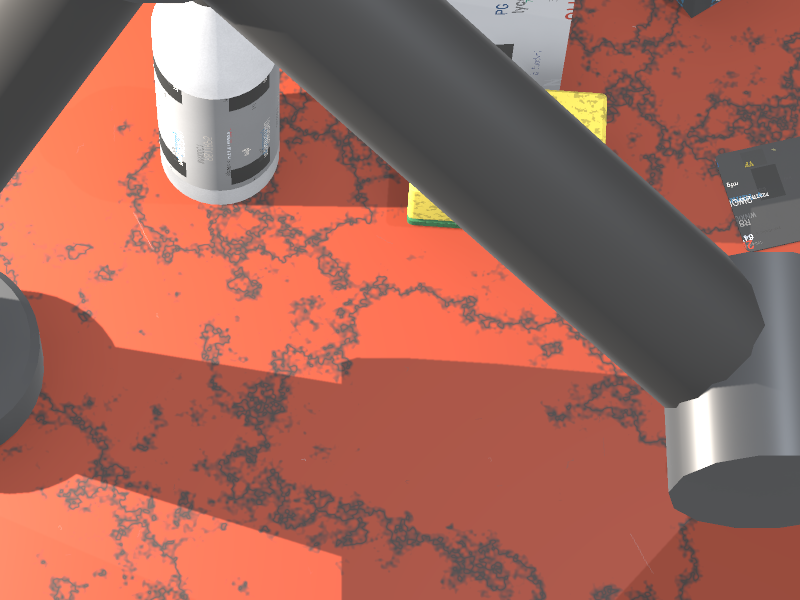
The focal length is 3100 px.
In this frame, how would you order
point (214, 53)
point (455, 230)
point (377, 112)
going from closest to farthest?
point (377, 112)
point (214, 53)
point (455, 230)

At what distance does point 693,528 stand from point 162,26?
0.33 m

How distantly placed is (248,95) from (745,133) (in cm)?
26.4

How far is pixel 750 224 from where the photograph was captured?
1490mm

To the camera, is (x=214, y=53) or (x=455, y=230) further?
(x=455, y=230)

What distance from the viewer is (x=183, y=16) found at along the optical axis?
1.36 metres

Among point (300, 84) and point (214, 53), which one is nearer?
point (300, 84)

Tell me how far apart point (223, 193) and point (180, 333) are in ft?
0.23

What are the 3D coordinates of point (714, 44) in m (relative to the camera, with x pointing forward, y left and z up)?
(1.532, -0.156, 0.126)

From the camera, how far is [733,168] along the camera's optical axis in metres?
1.50

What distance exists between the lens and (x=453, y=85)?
41.32 inches

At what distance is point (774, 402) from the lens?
1.08 meters

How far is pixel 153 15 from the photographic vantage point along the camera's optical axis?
138.5cm

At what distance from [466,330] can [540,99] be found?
1.321ft

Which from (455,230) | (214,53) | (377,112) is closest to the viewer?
(377,112)

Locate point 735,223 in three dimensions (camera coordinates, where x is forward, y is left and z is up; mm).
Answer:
(1491, -162, 37)

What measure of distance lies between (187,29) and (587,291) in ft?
1.14

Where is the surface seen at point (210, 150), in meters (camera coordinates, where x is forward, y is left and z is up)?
(1.435, 0.088, 0.069)

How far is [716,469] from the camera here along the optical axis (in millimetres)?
1080

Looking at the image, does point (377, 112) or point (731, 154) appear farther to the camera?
point (731, 154)

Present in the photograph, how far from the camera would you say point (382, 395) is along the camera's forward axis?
144.7 cm

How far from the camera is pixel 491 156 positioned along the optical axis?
41.57 inches
